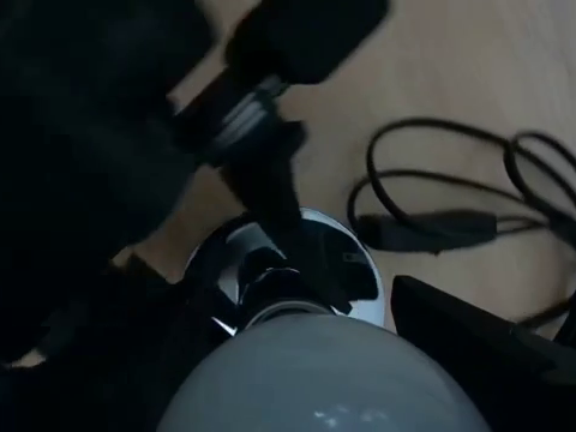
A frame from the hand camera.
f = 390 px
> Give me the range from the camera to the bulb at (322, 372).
5.5 cm.
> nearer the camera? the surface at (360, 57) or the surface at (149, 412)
The surface at (149, 412).
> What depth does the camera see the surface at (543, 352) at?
6.6 cm.
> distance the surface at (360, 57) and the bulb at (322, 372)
17.2 cm.
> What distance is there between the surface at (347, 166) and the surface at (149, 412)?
15.2 cm.
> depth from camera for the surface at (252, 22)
9.1 cm.
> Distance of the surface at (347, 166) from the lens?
19.5 cm.
